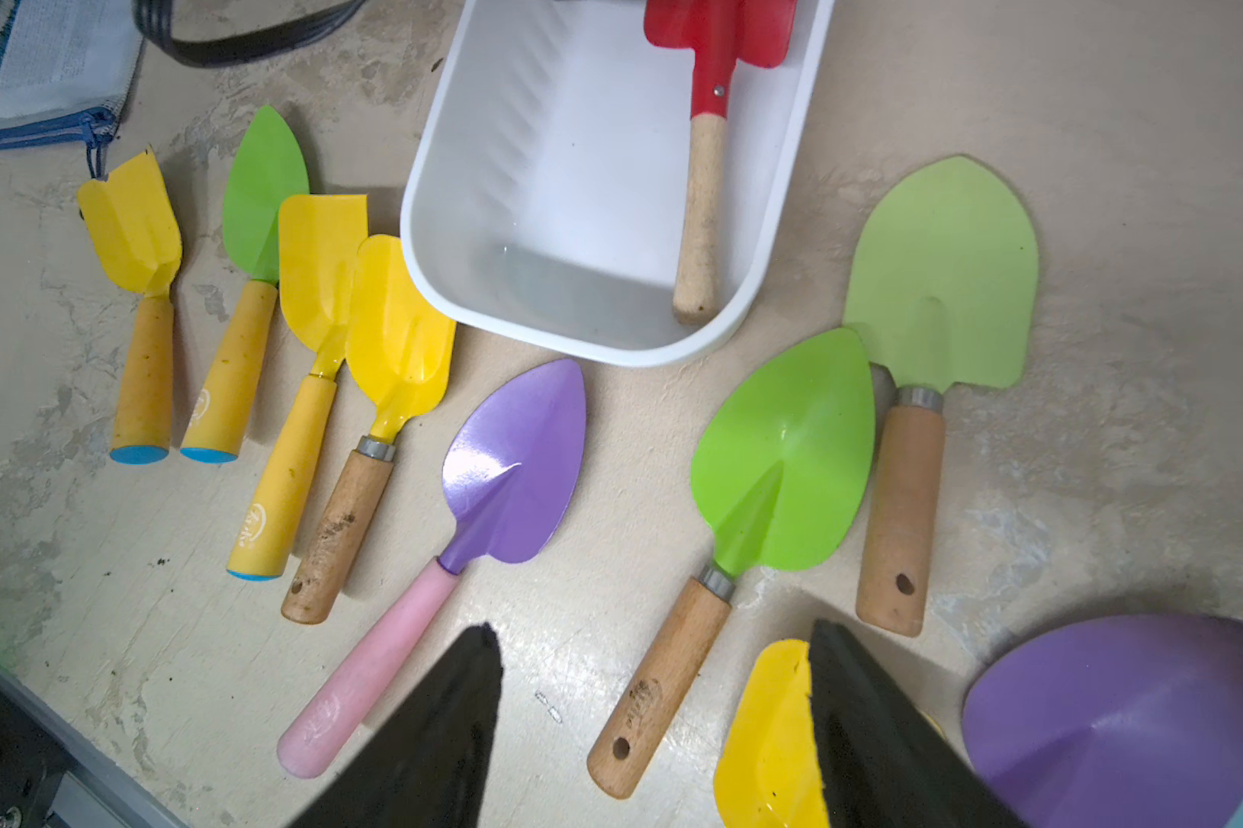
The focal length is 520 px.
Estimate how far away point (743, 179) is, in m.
0.265
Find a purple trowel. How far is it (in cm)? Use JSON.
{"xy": [1119, 715], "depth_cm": 18.7}
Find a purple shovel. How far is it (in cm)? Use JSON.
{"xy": [514, 457], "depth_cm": 26.6}
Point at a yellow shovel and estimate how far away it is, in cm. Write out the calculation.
Position in the image: (122, 203)
Edges: (122, 165), (159, 459)
Size in the image = sqrt((159 - 122)^2 + (459 - 165)^2) = 296 px
Real size ≈ 20.1 cm
Distance from the camera = focal length * real size / size in the image = 520 * 20.1 / 296 = 35.3 cm
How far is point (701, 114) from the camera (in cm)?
24.1
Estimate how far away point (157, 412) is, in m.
0.314
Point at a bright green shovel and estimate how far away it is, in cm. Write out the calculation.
Position in the image: (945, 264)
Edges: (885, 628), (964, 157)
Size in the image = sqrt((964 - 885)^2 + (628 - 157)^2) = 478 px
Real size ≈ 19.7 cm
Distance from the camera = focal length * real size / size in the image = 520 * 19.7 / 478 = 21.4 cm
